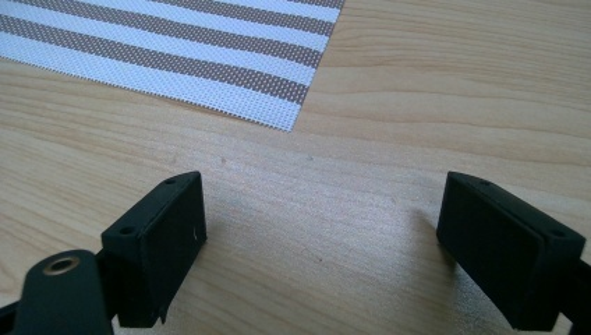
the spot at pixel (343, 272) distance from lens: 96 mm
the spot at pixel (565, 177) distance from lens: 112 mm
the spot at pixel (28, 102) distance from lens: 132 mm
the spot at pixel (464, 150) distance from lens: 118 mm
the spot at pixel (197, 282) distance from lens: 95 mm
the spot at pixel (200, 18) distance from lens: 158 mm
